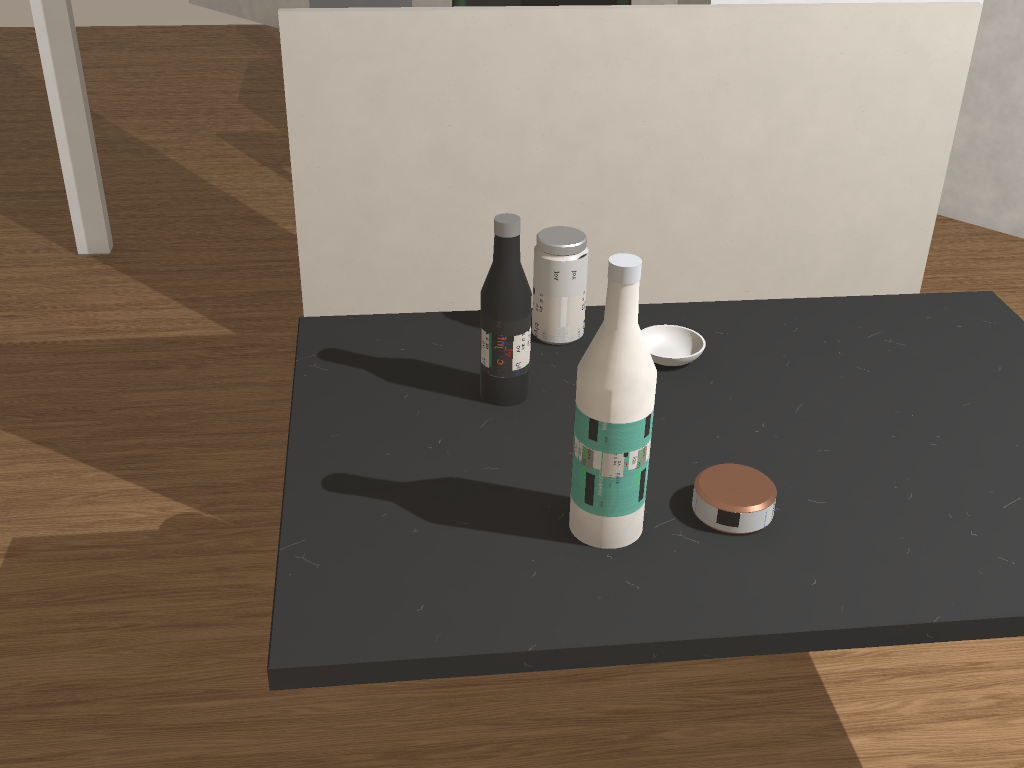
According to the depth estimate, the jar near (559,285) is 1.48 metres from the camera.
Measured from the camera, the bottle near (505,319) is 1.33 metres away.
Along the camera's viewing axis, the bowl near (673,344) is 1.52 metres out.
